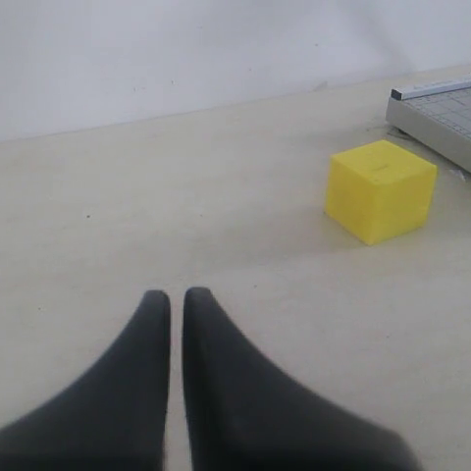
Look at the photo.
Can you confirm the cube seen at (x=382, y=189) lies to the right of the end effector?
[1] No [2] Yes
2
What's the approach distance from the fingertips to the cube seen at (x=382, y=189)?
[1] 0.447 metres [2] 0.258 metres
2
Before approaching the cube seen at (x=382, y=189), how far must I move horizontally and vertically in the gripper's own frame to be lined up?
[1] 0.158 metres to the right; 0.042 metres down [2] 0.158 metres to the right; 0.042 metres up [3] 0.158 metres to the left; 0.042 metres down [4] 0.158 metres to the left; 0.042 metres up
1
